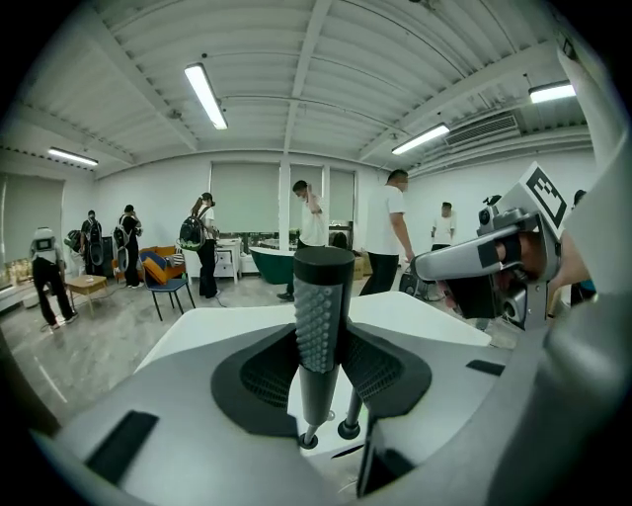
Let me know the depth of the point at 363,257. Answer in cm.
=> 302.2
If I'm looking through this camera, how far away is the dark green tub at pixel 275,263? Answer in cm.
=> 235.9
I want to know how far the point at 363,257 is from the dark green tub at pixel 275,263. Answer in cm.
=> 178.6
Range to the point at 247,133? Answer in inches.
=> 82.9
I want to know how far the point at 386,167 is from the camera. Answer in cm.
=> 316.9
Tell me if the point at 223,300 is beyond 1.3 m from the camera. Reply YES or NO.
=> YES
